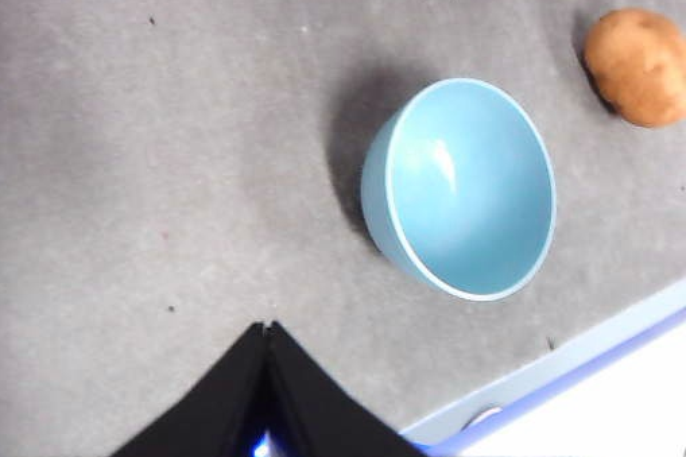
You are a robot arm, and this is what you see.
Where's the potato relative to you, gripper frame, all three ways? (in cm)
right by 26.3 centimetres, up by 2.1 centimetres and forward by 34.1 centimetres
For alignment with the blue bowl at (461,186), would you move the gripper left or right?
right
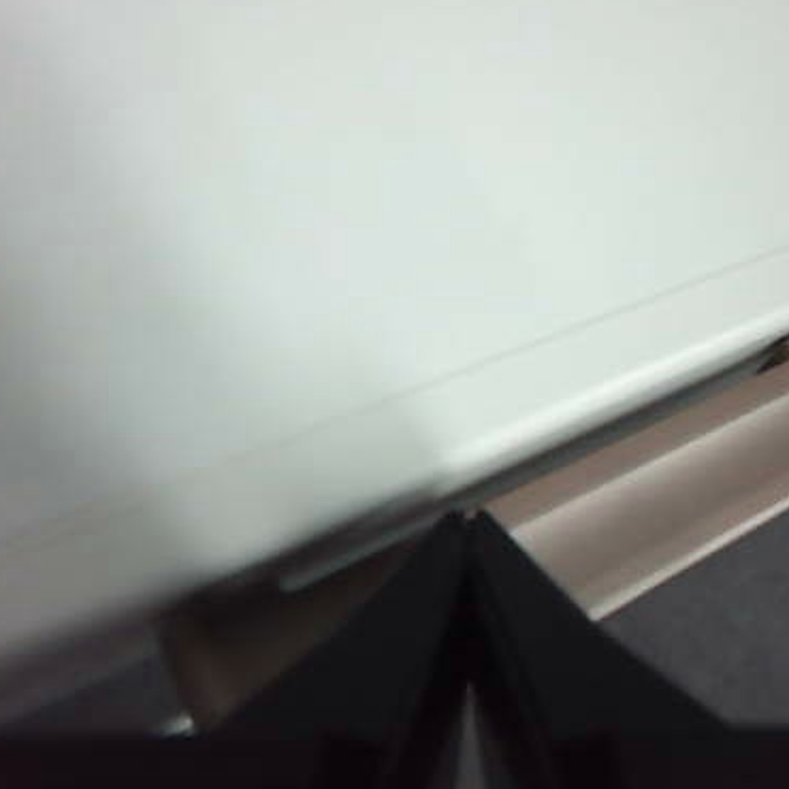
For alignment with the handle, would you move the gripper left or right?
right
